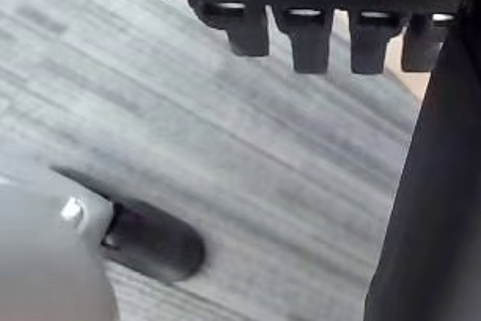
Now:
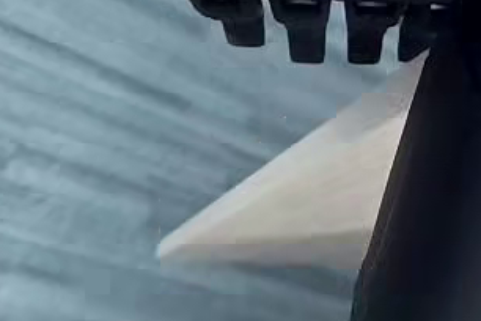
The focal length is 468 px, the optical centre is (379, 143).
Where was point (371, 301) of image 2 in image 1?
on the gripper
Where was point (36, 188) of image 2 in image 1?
[122, 17]
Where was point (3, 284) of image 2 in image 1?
[81, 99]
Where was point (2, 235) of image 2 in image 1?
[85, 54]
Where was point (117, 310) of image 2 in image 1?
[178, 151]
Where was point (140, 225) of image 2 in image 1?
[212, 74]
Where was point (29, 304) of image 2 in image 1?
[100, 123]
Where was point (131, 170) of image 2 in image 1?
hidden
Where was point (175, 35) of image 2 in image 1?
out of view
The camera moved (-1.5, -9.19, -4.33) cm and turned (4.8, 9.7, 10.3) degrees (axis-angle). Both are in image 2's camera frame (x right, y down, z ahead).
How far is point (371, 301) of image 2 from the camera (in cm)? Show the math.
Same point in image 1: it moves with the camera, so can't triangulate
Depth ≈ 6.3 cm
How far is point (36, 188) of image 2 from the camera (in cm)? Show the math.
Same point in image 1: (122, 17)
Lens distortion: small
Corrected for the turn = (122, 17) rotated by (-4.8, -9.7, -10.3) degrees = (-5, 106)
Disparity in y = 106 − 188 = -82 px
Pixels from centre = 106 − 143 = -37 px
Depth = (focal length × move down − pixels from centre × move ahead) ÷ disparity = (468 × (-9.19) − (-37) × (-4.33)) ÷ (-82) = (-4300.92 − 160.21) ÷ (-82) = -4461.13 ÷ (-82) = 54.4 cm
